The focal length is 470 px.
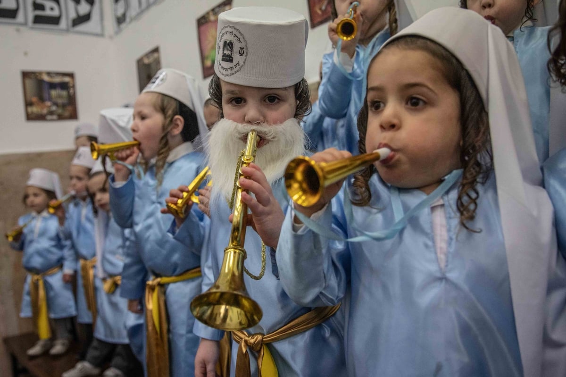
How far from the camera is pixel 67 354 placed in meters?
4.16

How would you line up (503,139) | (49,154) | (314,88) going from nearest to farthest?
(503,139) < (314,88) < (49,154)

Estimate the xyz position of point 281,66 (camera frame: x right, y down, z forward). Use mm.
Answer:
(-3, -337, 1293)

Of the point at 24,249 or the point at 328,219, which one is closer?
the point at 328,219

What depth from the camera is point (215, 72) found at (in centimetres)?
139

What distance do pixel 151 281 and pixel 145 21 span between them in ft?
7.89

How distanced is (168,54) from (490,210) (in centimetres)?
283

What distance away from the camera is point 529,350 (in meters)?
0.89

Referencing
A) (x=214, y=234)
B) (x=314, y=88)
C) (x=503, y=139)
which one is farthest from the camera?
(x=314, y=88)

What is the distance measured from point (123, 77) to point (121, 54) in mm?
231

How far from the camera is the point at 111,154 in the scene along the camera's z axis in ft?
7.24

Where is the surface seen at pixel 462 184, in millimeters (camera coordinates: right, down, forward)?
(370, -9, 962)

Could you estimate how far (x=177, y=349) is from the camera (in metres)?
1.98

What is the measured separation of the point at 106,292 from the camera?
356cm

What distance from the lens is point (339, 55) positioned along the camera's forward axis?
65.5 inches

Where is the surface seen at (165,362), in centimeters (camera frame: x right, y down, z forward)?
(-50, 74, 198)

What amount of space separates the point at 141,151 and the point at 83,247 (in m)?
2.34

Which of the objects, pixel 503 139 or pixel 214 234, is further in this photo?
pixel 214 234

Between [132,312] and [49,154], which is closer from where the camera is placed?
[132,312]

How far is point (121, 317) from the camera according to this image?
342cm

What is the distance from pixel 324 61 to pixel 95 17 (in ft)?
13.8

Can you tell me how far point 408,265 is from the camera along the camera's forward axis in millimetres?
967

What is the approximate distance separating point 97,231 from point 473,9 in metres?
3.09
